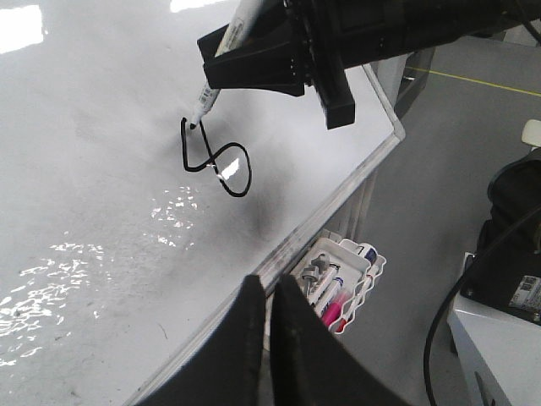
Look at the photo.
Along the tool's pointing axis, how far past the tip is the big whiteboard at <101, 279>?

The big whiteboard at <101, 279>: 13.6 centimeters.

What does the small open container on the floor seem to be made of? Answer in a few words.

White plastic

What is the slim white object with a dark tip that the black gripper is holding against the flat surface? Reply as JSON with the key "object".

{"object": "marker"}

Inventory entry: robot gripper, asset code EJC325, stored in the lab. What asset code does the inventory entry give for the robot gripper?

The asset code given for the robot gripper is EJC325.

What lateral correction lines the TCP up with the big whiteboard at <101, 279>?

My estimate is 10.7 centimeters to the left.

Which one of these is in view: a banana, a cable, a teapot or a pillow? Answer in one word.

Cable

